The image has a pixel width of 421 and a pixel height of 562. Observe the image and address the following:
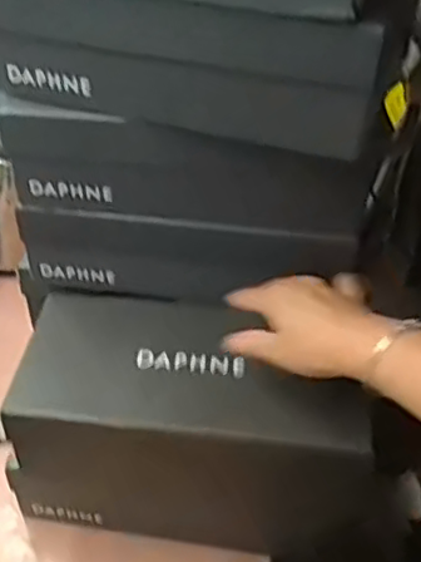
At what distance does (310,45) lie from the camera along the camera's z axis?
0.507 metres

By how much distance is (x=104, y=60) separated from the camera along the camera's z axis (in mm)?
571

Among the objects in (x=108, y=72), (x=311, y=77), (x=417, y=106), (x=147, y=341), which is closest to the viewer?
(x=311, y=77)

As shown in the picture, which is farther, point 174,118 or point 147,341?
point 147,341

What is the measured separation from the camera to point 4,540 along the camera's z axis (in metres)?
0.724

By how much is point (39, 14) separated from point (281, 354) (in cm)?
30.3

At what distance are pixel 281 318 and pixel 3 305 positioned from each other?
54.3 cm

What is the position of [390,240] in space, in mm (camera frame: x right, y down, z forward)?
(210, -45, 947)

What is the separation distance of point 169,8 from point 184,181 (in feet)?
0.445

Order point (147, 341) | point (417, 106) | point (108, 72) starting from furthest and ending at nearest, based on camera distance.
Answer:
point (417, 106)
point (147, 341)
point (108, 72)

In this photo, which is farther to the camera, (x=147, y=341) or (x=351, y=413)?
(x=147, y=341)

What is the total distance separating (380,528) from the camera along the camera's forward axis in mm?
1356

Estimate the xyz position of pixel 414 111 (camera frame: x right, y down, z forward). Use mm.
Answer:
(211, -176, 864)

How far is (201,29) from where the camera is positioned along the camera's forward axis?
1.752 ft

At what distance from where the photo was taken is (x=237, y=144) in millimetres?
578

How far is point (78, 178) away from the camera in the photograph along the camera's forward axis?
0.638 m

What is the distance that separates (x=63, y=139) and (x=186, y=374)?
21.9 cm

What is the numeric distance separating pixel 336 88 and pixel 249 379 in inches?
9.61

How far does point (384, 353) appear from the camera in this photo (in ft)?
1.595

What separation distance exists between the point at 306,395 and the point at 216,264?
142 mm

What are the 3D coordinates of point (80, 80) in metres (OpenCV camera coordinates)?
(-0.100, -0.151, 0.585)

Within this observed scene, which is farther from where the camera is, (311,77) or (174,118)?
(174,118)

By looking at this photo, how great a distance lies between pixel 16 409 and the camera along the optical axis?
0.598 m
